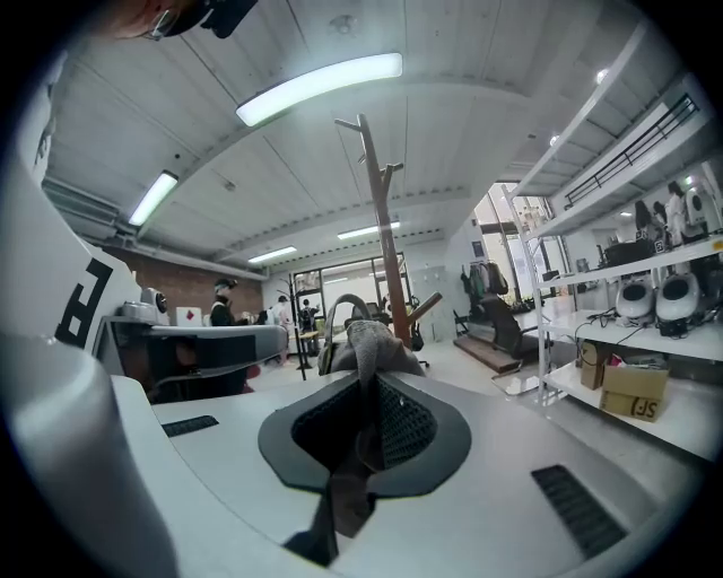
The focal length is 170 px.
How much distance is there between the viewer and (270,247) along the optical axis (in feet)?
12.197

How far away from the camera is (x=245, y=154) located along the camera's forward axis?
132.7cm

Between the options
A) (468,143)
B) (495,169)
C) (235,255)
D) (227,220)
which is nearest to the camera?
(468,143)

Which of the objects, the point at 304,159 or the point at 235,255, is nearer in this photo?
the point at 304,159

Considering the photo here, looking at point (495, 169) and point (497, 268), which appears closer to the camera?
point (495, 169)

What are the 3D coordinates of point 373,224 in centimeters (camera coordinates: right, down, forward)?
(10.1, -139.2, 361.2)

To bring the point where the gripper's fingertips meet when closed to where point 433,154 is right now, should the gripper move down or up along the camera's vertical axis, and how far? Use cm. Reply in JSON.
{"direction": "up", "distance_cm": 178.1}

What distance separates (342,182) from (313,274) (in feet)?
9.527

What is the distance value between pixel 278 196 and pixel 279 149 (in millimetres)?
863

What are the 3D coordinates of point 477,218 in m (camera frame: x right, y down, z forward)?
(3.067, -1.956, 4.173)

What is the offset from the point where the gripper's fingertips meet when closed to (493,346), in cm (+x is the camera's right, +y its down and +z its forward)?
(138.9, 60.0, 149.6)

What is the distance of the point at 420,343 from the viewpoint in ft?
7.585

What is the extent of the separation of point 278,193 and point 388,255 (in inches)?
100.92

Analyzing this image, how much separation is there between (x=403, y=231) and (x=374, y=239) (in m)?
0.804

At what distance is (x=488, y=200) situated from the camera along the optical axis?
13.580 feet

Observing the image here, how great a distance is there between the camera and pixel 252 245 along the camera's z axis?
3.111 meters

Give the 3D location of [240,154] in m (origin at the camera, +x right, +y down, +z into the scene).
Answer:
(-1.390, -1.444, 1.300)

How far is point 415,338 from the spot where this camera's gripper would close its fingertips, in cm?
243.8

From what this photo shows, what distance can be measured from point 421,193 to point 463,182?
75.9cm

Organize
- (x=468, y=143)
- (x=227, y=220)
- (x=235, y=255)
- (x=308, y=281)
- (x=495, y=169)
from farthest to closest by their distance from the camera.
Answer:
(x=308, y=281) → (x=235, y=255) → (x=227, y=220) → (x=495, y=169) → (x=468, y=143)

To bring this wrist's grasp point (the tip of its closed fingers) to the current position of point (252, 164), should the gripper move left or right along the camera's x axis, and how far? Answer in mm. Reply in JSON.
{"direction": "left", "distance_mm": 1337}

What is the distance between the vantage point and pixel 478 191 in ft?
7.855

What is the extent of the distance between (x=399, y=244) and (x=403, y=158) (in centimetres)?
266.4

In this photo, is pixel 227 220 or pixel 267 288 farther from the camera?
pixel 267 288

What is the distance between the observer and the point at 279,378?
9.206 feet

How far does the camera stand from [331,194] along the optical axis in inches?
95.04

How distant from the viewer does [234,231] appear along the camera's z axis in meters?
2.716
